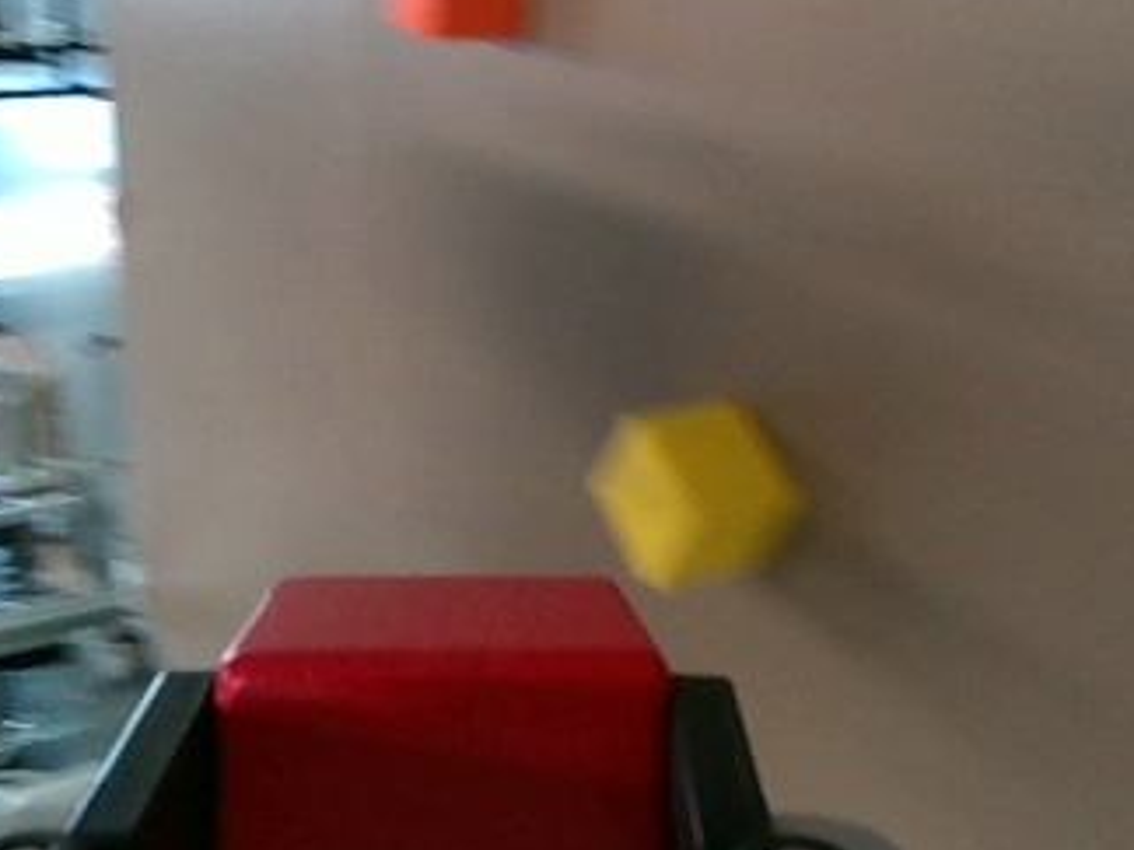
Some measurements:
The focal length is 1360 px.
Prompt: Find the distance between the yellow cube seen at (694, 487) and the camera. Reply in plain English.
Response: Along the camera's viewing axis, the yellow cube seen at (694, 487) is 50.2 cm out.

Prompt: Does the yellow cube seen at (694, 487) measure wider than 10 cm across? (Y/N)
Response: N

